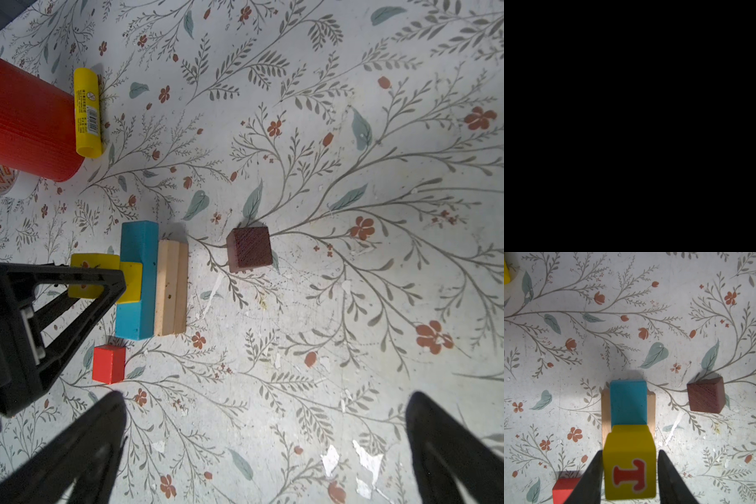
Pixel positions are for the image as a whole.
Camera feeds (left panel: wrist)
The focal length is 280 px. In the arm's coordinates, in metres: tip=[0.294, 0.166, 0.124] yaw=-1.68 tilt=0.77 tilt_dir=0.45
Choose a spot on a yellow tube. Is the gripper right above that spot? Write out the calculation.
Yellow tube: pixel (86, 111)
Spot straight below the gripper: (339, 348)
Gap right in the picture ≈ -0.270 m
Gap up in the picture ≈ 0.231 m
Picture right, in the arm's axes = (cos(yaw), sin(yaw)) = (cos(-1.68), sin(-1.68)) = (-0.109, -0.994)
Picture up, in the arm's axes = (-sin(yaw), cos(yaw)) = (0.994, -0.109)
Move = gap right · picture right + gap up · picture up = -0.270 · (-0.109, -0.994) + 0.231 · (0.994, -0.109) = (0.259, 0.243) m
Target = tip + move = (0.294, 0.166) + (0.259, 0.243) = (0.553, 0.409) m
Length of the move = √(0.259² + 0.243²) = 0.355 m
Lined up (within 0.02 m)? 0.355 ≥ 0.02, so no
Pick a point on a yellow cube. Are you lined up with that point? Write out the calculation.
Yellow cube: pixel (130, 281)
Spot straight below the gripper: (339, 348)
Gap right in the picture ≈ -0.144 m
Gap up in the picture ≈ 0.046 m
Picture right, in the arm's axes = (cos(yaw), sin(yaw)) = (cos(-1.68), sin(-1.68)) = (-0.109, -0.994)
Picture up, in the arm's axes = (-sin(yaw), cos(yaw)) = (0.994, -0.109)
Move = gap right · picture right + gap up · picture up = -0.144 · (-0.109, -0.994) + 0.046 · (0.994, -0.109) = (0.061, 0.138) m
Target = tip + move = (0.294, 0.166) + (0.061, 0.138) = (0.355, 0.304) m
Length of the move = √(0.061² + 0.138²) = 0.151 m
Lined up (within 0.02 m)? 0.151 ≥ 0.02, so no
